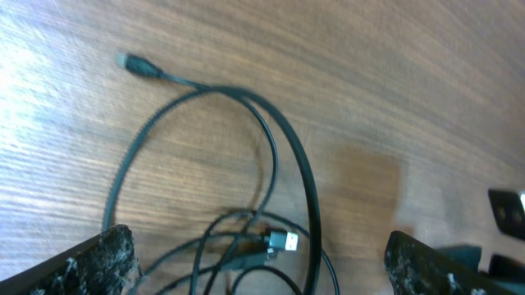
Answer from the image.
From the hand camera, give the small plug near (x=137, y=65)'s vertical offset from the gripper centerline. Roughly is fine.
The small plug near (x=137, y=65) is 5 cm up.
